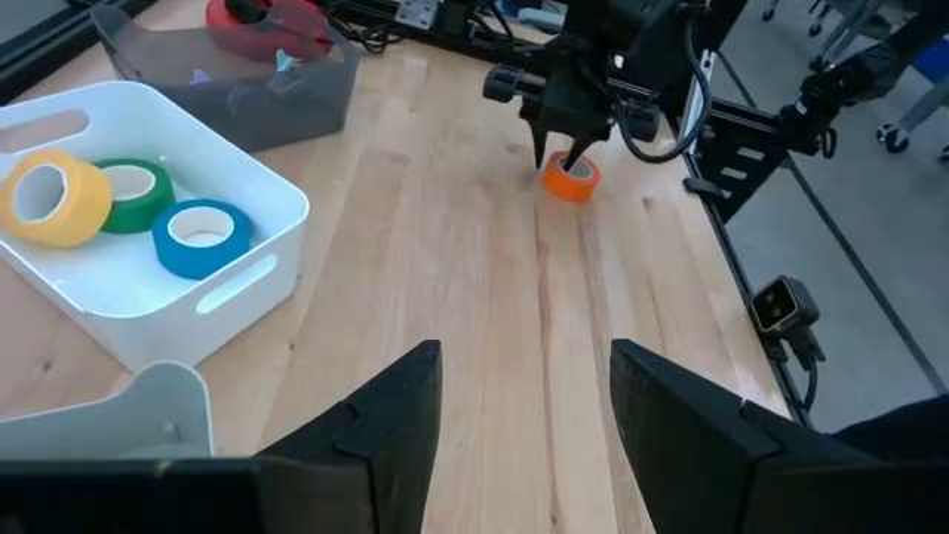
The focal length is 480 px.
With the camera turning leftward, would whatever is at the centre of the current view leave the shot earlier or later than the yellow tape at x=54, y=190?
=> earlier
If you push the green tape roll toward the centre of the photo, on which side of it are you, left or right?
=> left
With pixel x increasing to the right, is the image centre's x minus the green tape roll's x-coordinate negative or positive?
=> positive
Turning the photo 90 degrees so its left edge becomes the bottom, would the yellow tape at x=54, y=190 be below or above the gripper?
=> below
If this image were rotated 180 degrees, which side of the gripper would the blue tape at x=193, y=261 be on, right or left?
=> right
